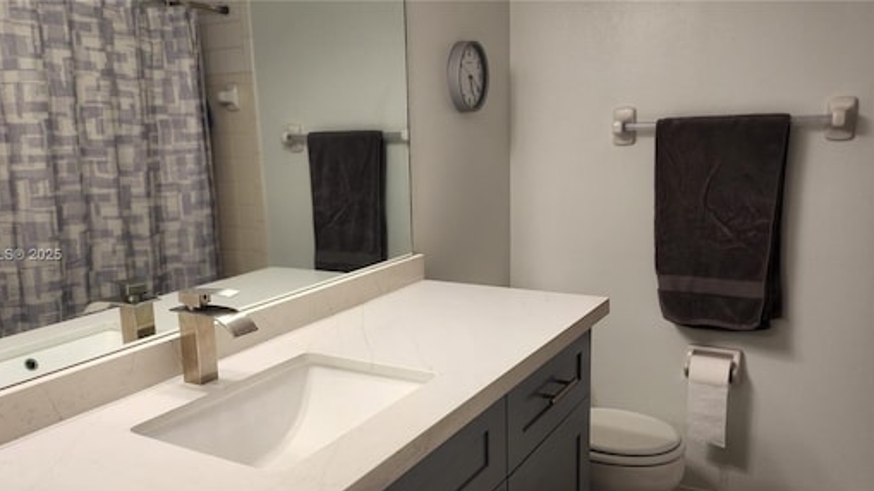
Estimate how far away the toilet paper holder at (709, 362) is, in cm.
241.0
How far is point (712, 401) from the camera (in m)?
2.396
